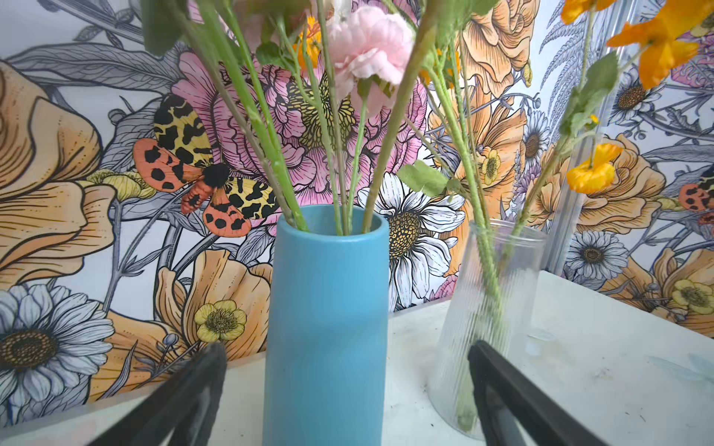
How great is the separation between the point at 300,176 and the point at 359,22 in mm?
185

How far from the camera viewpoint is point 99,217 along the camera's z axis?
0.789ft

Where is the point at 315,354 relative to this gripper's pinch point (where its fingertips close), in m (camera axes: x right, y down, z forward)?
(-0.019, 0.024, 0.049)

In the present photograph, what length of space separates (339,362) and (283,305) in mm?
45

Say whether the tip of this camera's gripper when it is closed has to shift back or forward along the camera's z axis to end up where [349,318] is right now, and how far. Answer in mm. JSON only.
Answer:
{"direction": "forward", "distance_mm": 47}

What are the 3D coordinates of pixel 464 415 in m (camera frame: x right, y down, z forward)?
(0.119, 0.194, 0.260)

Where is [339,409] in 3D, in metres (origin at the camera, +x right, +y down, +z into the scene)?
(-0.006, 0.110, 0.153)

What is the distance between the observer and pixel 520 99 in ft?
1.669

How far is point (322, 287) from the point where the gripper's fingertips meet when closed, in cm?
4.6

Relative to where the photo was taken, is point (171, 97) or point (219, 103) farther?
point (219, 103)

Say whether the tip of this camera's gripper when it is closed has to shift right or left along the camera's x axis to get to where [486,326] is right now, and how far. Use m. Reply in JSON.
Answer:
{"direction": "right", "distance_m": 0.135}

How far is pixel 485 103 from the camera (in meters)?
0.462

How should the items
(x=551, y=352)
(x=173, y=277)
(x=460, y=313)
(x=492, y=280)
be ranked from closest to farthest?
1. (x=492, y=280)
2. (x=460, y=313)
3. (x=173, y=277)
4. (x=551, y=352)

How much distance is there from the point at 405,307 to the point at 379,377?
0.335 meters

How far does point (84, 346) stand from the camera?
257 mm

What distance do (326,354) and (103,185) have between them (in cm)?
25.8

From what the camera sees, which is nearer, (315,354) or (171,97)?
(315,354)

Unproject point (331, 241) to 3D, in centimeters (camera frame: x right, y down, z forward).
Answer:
(-0.9, 1.3, 13.3)

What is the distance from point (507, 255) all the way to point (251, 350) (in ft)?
1.099

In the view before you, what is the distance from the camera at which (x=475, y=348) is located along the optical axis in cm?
9.3

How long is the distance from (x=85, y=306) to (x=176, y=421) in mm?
284

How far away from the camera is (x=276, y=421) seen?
6.38 inches

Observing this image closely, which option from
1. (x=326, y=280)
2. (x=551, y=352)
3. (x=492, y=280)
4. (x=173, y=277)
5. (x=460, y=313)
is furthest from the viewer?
(x=551, y=352)

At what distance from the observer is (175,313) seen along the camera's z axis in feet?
0.960

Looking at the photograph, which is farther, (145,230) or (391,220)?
(391,220)

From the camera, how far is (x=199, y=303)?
0.302m

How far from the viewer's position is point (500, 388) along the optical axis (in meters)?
0.078
